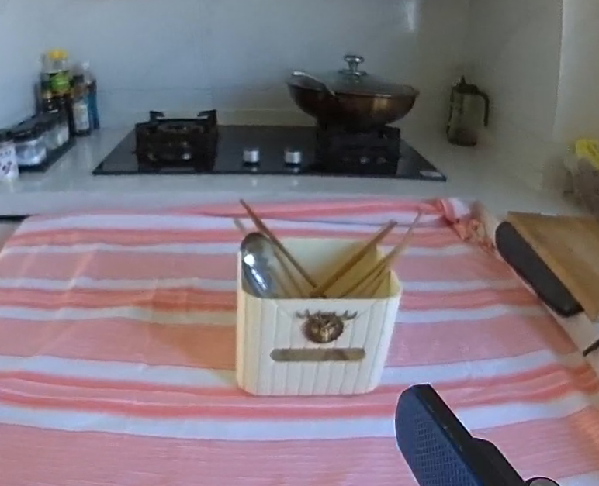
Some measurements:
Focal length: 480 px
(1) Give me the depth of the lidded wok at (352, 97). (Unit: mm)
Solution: It's 989mm away.
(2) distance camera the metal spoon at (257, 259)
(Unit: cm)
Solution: It's 52.5cm away.
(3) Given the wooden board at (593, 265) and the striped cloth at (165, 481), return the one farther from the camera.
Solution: The more distant is the wooden board.
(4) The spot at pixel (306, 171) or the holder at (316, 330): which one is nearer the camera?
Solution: The holder at (316, 330) is closer to the camera.
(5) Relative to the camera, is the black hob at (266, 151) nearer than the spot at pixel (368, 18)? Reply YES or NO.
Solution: YES.
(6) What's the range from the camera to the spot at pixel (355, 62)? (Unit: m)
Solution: Looks like 1.096m.
